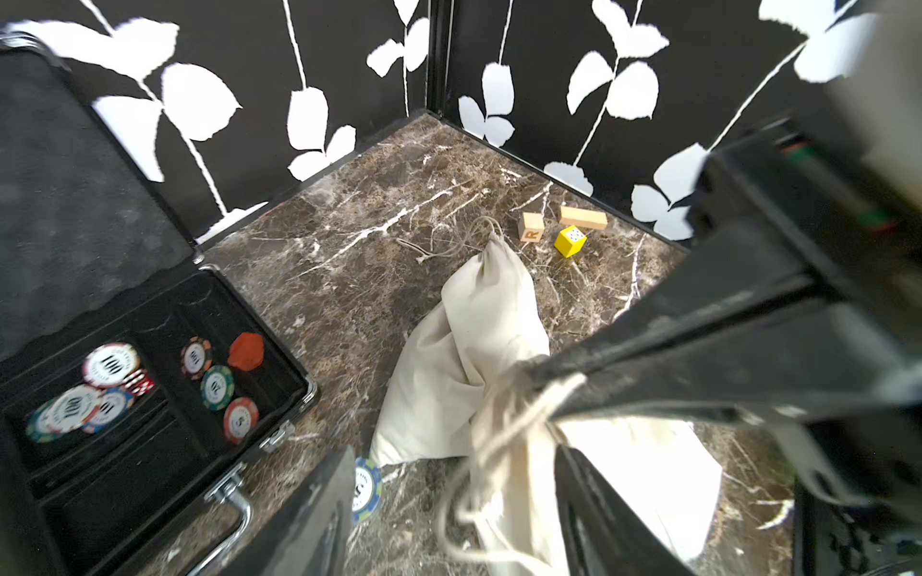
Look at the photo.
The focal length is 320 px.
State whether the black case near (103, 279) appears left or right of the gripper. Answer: left
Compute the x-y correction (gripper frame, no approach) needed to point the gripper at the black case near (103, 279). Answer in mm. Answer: left by 344 mm, down by 55 mm
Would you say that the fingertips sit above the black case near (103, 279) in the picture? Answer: no
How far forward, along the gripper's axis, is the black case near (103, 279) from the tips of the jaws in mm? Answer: 221 mm
